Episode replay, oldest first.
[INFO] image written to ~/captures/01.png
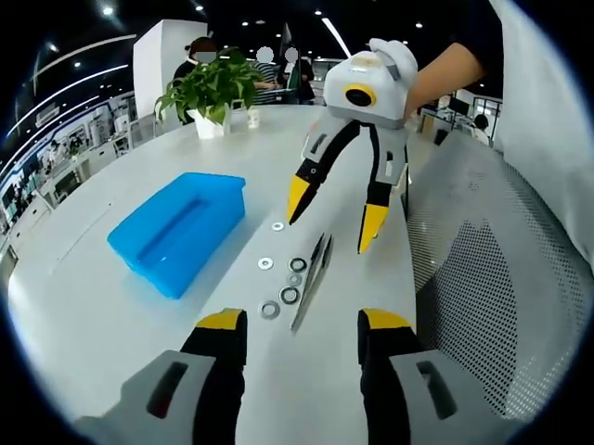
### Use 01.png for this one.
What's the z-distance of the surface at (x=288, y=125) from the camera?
29.1 in

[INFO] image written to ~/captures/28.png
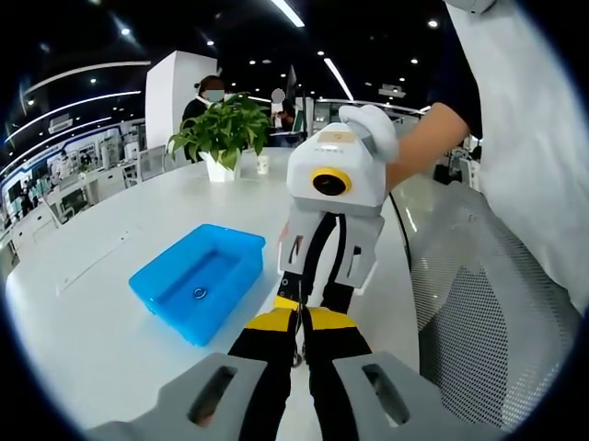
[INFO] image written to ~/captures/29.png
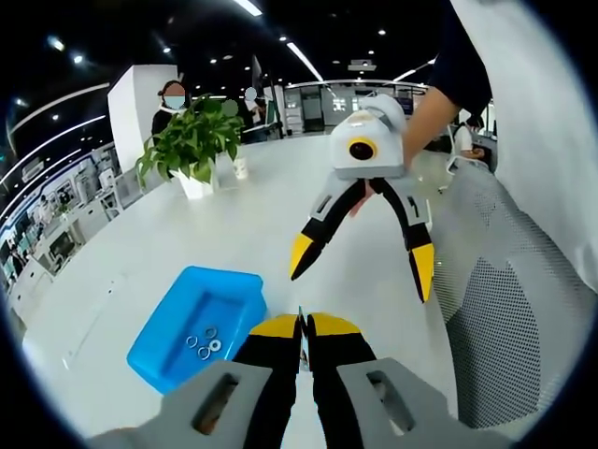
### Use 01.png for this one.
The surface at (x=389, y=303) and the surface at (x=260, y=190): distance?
10.1 in

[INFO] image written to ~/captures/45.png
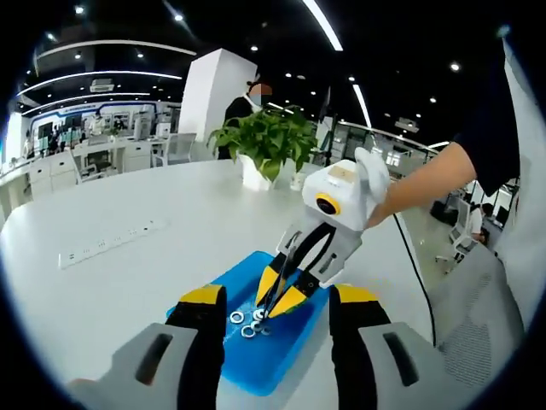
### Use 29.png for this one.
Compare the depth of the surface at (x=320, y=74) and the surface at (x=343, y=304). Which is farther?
the surface at (x=320, y=74)

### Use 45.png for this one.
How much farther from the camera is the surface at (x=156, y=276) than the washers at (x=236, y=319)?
1.1 in

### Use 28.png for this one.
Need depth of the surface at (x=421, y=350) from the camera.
6.6 in

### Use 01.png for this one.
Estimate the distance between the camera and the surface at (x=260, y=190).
12.6 in

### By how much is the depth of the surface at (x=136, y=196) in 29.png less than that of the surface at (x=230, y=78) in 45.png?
34.9 in

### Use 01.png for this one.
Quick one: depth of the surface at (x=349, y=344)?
5.3 in

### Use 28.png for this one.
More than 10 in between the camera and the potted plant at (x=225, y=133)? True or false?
true

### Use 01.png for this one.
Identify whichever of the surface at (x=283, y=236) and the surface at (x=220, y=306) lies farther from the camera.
the surface at (x=283, y=236)

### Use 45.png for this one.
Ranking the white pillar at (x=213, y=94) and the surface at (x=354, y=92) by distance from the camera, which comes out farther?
the surface at (x=354, y=92)

